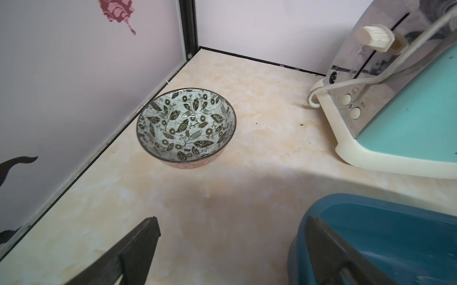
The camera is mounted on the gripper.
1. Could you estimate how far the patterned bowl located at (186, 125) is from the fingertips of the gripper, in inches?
I estimate 6.9 in.
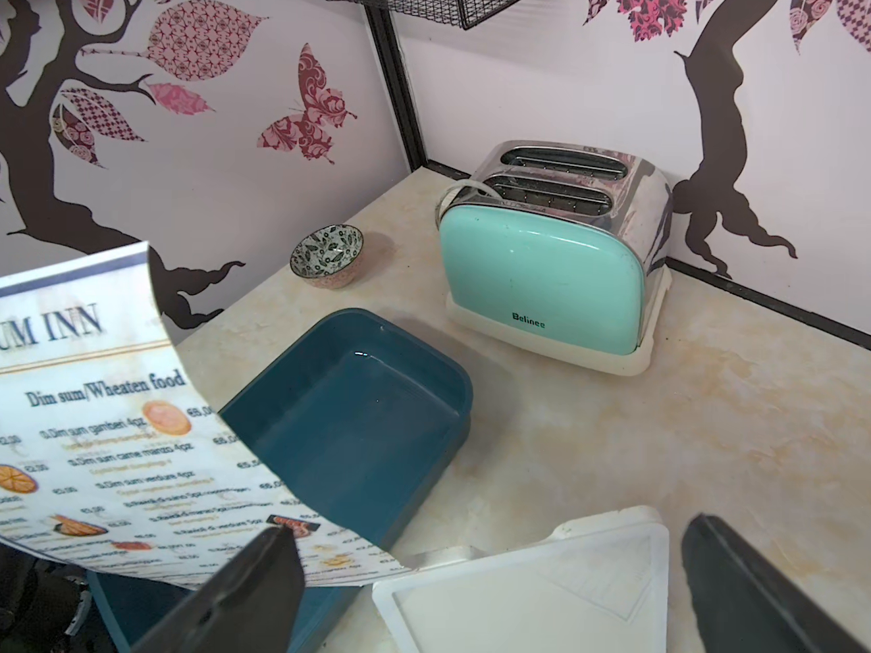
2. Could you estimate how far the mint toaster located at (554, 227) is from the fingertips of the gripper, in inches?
I estimate 14.9 in.
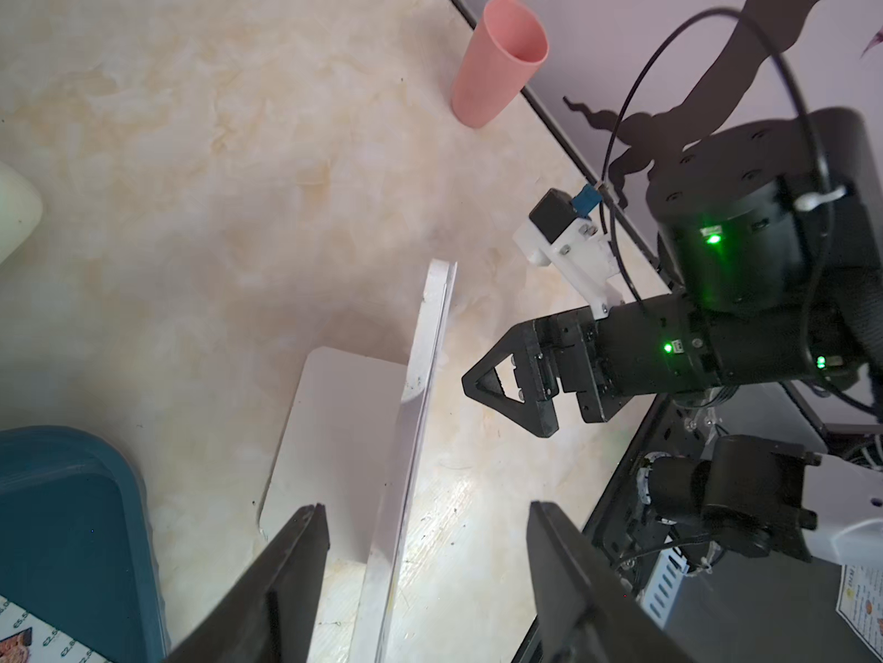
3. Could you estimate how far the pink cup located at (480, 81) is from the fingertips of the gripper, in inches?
I estimate 16.8 in.
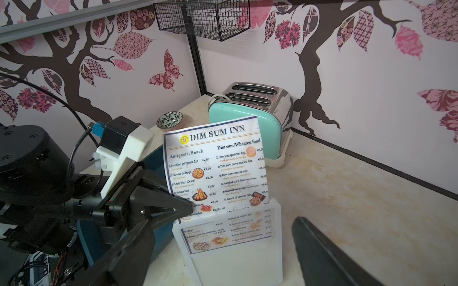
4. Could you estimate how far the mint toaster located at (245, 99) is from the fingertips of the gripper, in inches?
I estimate 16.9 in.
